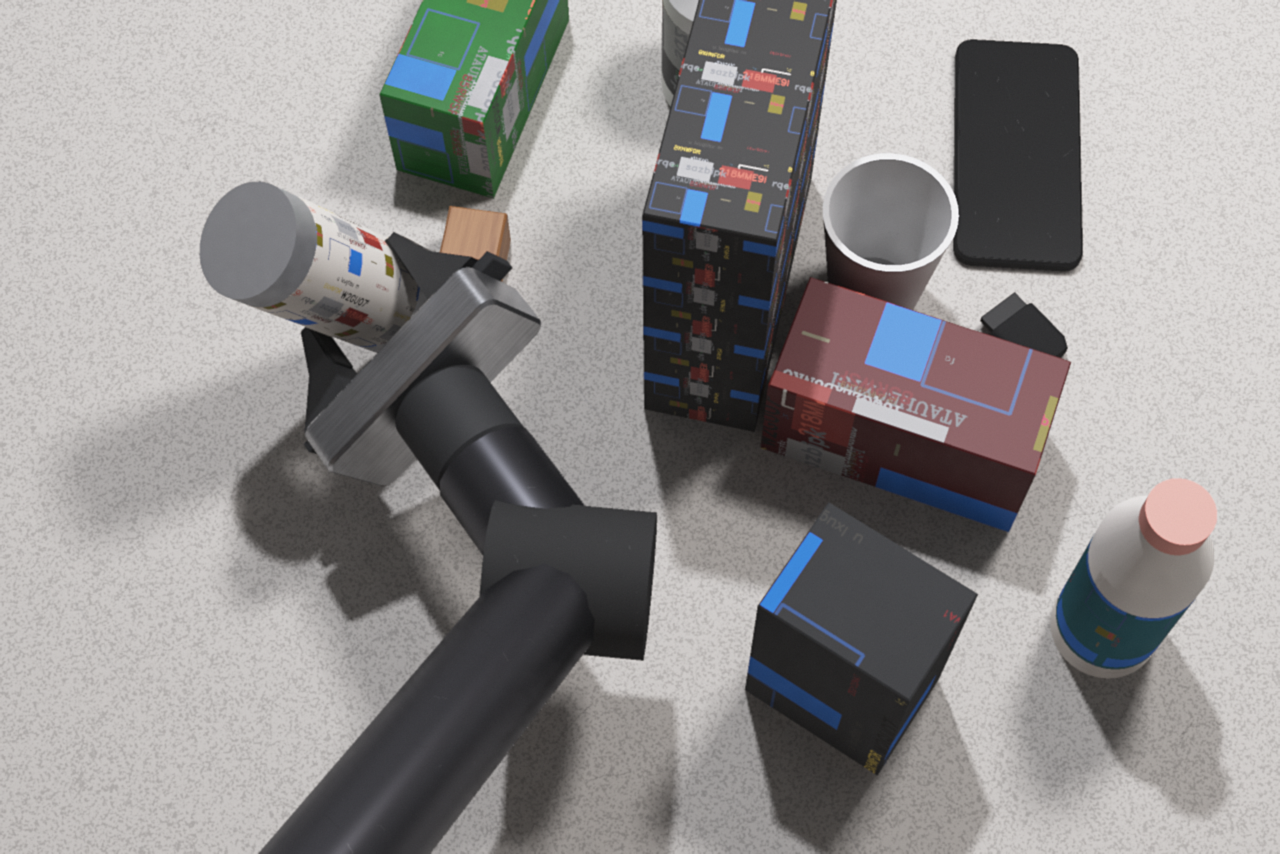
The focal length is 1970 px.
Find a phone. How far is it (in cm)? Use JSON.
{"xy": [1017, 155], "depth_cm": 107.3}
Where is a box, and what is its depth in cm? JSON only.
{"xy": [912, 404], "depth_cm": 93.8}
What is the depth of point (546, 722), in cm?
95.5
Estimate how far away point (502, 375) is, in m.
1.031
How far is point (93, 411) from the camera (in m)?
1.024
